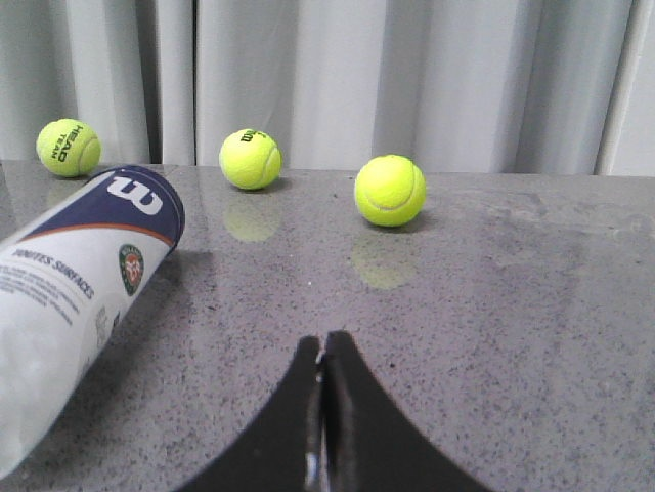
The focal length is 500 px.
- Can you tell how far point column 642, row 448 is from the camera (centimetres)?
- Point column 642, row 448 sits about 23.3 centimeters away.
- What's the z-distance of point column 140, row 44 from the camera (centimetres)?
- I'd estimate 62.9 centimeters.
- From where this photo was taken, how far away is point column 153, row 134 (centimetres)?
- About 67.2 centimeters from the camera.
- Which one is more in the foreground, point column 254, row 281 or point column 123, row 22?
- Point column 254, row 281 is closest.
